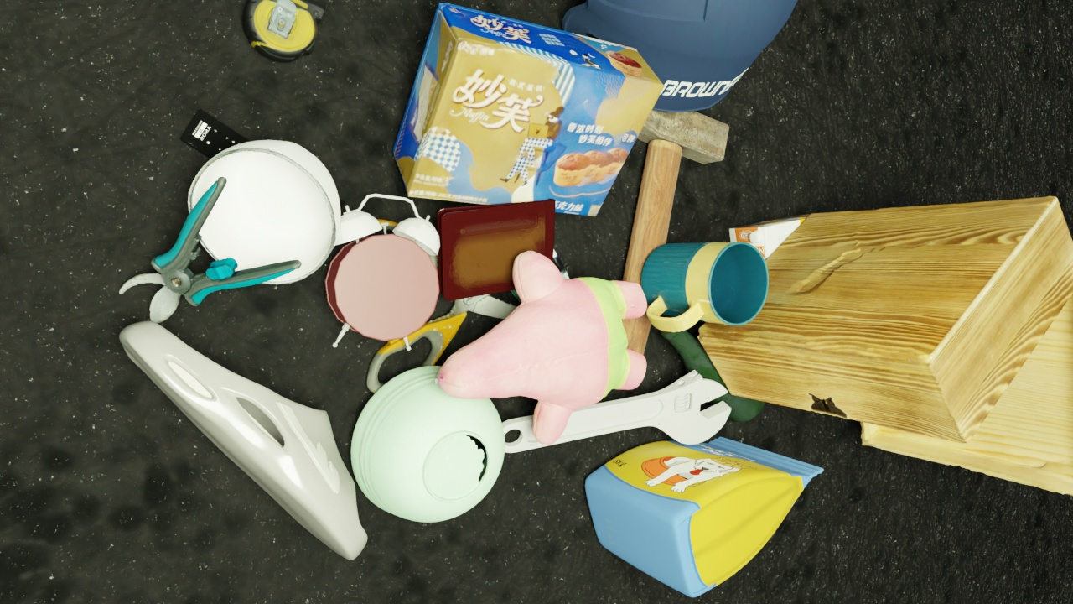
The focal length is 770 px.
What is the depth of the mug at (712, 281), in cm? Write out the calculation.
Endpoints: (641, 287), (768, 287)
Actual size ≈ 13.0 cm
Size in the image = 768 − 641 = 127 px
Depth = focal length × actual size ÷ size in the image = 770 × 13.0 ÷ 127 = 78.8 cm
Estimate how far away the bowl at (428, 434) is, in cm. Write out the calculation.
Endpoints: (428, 365), (428, 522)
Actual size ≈ 14.6 cm
Size in the image = 522 − 365 = 157 px
Depth = focal length × actual size ÷ size in the image = 770 × 14.6 ÷ 157 = 71.6 cm
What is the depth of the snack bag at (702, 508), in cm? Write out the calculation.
Endpoints: (591, 474), (819, 474)
Actual size ≈ 24.7 cm
Size in the image = 819 − 591 = 228 px
Depth = focal length × actual size ÷ size in the image = 770 × 24.7 ÷ 228 = 83.4 cm
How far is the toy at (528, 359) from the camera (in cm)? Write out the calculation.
Endpoints: (632, 282), (545, 445)
Actual size ≈ 17.4 cm
Size in the image = √((632 − 545)² + (445 − 282)²) = 185 px
Depth = focal length × actual size ÷ size in the image = 770 × 17.4 ÷ 185 = 72.4 cm
